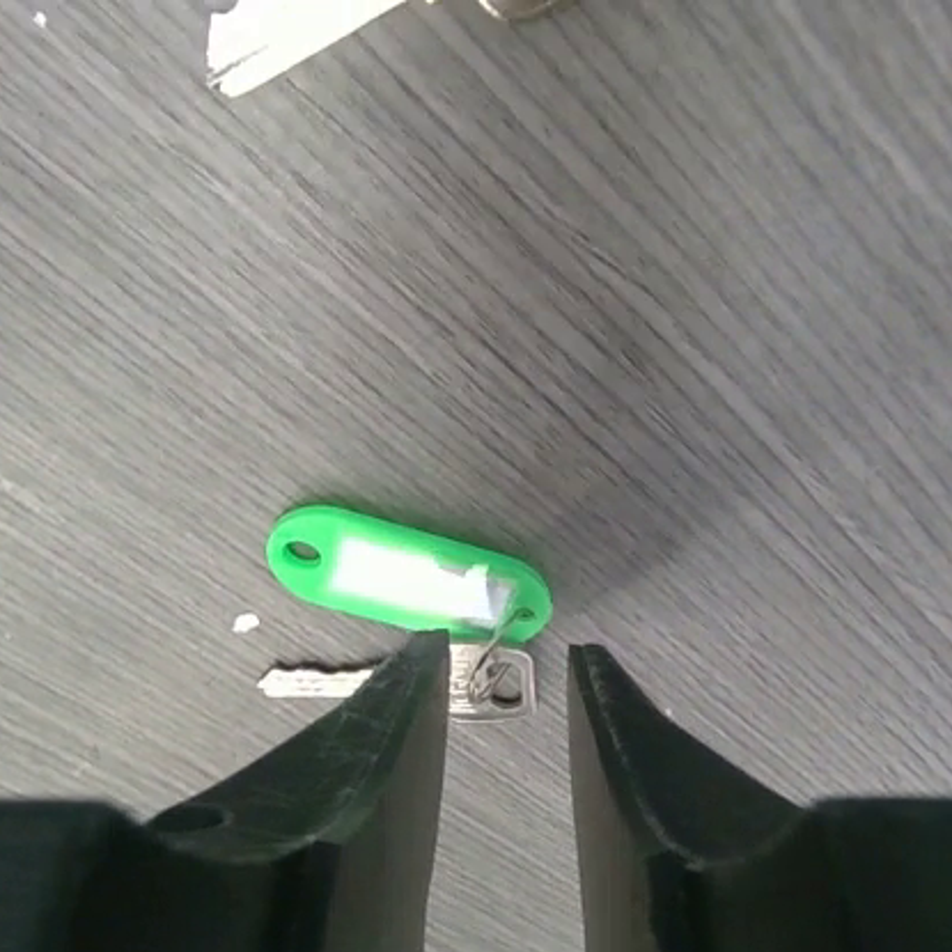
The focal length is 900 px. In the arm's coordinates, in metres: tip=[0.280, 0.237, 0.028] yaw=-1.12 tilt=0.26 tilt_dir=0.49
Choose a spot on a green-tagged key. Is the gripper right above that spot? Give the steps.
Green-tagged key: at (402, 570)
Where the gripper would land: (504, 621)
Error right in the picture ≈ -0.017 m
Error up in the picture ≈ 0.011 m
Picture right, in the arm's axes = (cos(yaw), sin(yaw)) = (cos(-1.12), sin(-1.12)) = (0.436, -0.900)
Picture up, in the arm's axes = (-sin(yaw), cos(yaw)) = (0.900, 0.436)
Move = error right · picture right + error up · picture up = -0.017 · (0.436, -0.900) + 0.011 · (0.900, 0.436) = (0.002, 0.020) m
Target = tip + move = (0.280, 0.237) + (0.002, 0.020) = (0.282, 0.257) m
Length of the move = √(0.002² + 0.020²) = 0.02010 m
Lined up (within 0.02 m)? 0.02010 ≥ 0.02, so no
